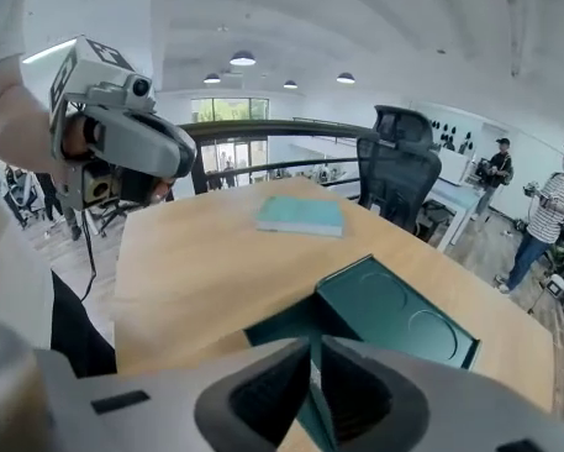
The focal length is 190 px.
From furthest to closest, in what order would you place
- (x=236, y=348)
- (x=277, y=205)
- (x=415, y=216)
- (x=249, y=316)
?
(x=415, y=216), (x=277, y=205), (x=249, y=316), (x=236, y=348)

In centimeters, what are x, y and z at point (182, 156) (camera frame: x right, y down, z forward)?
(-7.7, -5.4, 13.7)

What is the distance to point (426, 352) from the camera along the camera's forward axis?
16.1 centimetres

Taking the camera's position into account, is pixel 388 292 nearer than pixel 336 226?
Yes

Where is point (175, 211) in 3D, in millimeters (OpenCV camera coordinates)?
(-374, -55, 636)

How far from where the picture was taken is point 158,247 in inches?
18.33

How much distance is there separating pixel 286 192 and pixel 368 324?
64.4 centimetres

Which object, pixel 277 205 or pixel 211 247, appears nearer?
pixel 211 247

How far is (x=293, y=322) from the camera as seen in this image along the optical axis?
0.265 m

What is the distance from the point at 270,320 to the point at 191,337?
0.472 feet

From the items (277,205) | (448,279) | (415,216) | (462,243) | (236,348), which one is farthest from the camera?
(462,243)

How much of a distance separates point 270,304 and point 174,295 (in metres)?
0.193

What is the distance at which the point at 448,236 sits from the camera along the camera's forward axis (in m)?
0.960

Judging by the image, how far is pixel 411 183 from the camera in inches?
30.14

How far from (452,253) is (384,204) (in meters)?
1.546

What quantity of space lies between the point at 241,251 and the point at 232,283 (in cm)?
10.2

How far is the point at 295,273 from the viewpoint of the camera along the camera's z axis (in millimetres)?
389

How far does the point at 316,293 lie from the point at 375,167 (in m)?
0.907

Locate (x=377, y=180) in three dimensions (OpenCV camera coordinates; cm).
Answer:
(52.6, -26.7, 95.9)

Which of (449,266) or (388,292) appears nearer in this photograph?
(388,292)

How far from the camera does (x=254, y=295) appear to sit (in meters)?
0.339

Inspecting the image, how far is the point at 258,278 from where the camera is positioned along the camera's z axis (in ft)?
1.236

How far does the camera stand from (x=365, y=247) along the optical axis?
46.5 centimetres
